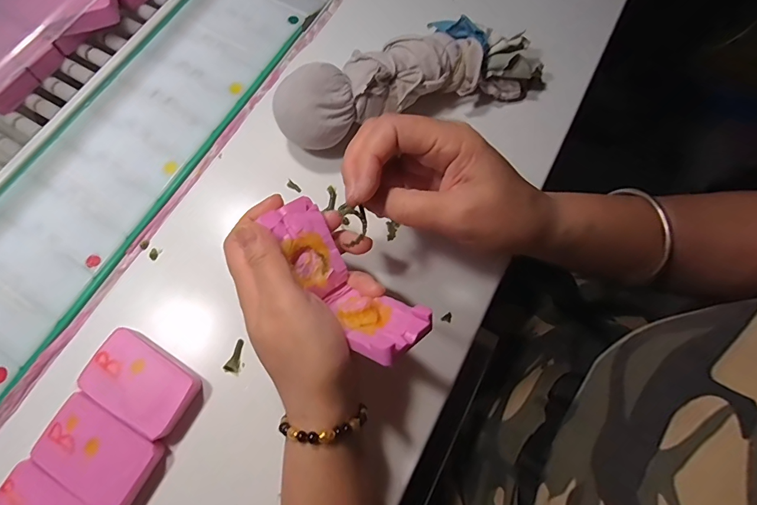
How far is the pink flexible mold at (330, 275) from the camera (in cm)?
26.2
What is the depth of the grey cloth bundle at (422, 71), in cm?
35.5
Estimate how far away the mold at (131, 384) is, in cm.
28.7
